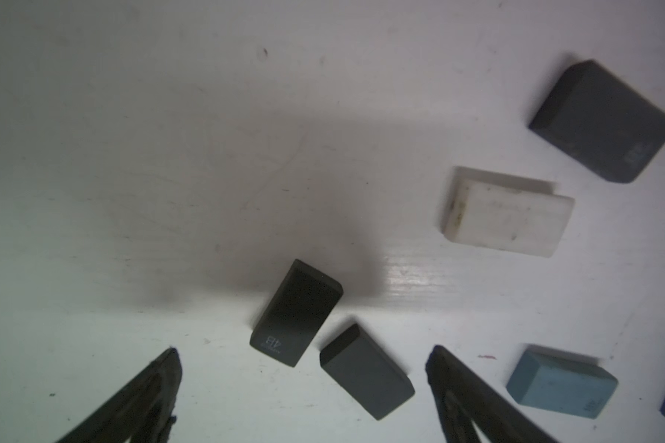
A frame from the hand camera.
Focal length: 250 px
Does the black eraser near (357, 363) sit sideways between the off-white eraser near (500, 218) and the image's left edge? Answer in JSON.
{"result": "yes"}
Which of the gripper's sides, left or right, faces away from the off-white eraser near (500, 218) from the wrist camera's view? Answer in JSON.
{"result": "left"}
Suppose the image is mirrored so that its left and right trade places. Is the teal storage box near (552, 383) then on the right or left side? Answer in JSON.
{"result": "left"}
